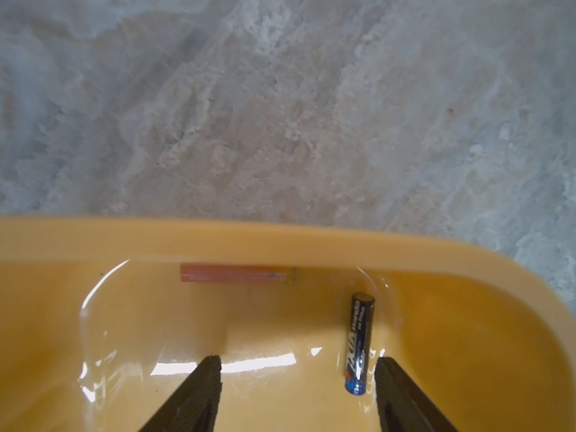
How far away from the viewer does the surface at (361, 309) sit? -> 104 mm
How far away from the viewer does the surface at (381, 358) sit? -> 89 mm
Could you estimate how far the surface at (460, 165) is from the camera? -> 113 mm
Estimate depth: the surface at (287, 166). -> 106 mm
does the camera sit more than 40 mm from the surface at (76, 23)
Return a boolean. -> True
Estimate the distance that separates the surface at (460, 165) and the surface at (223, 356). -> 137 mm
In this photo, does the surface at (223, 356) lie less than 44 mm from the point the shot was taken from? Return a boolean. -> False
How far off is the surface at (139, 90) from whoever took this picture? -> 97 mm
